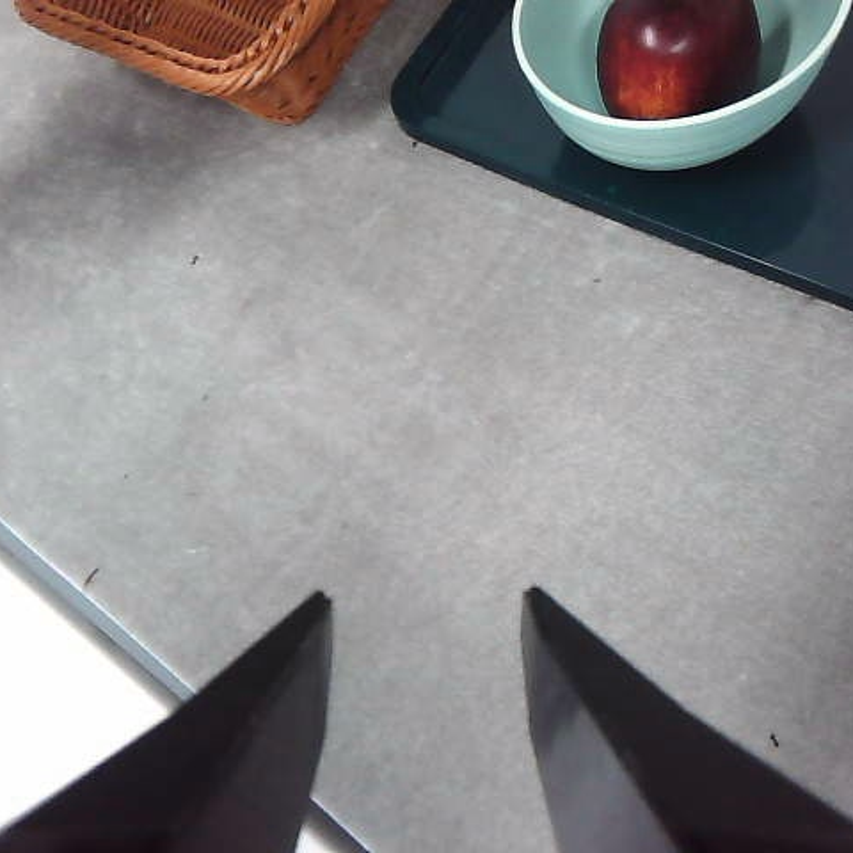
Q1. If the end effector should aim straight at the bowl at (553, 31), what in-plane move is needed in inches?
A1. Shift it 2.1 inches right and 4.1 inches up.

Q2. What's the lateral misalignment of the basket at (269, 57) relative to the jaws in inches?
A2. Roughly 2.6 inches left for the basket at (269, 57).

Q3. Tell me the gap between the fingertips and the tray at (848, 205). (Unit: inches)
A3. The fingertips are 10.6 inches from the tray at (848, 205).

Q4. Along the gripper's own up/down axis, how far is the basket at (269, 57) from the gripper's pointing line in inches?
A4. 3.7 inches up in the wrist view.

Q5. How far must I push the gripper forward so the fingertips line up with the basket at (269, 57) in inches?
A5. 10.8 inches ahead.

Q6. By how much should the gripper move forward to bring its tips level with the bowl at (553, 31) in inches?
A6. 10.3 inches or so.

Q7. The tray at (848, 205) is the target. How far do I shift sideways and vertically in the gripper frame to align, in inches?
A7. The alignment correction needed for the tray at (848, 205) in the gripper frame is 6.3 inches right and 1.5 inches up.

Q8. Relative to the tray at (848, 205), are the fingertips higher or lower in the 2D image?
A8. The fingertips are lower in the 2D image.

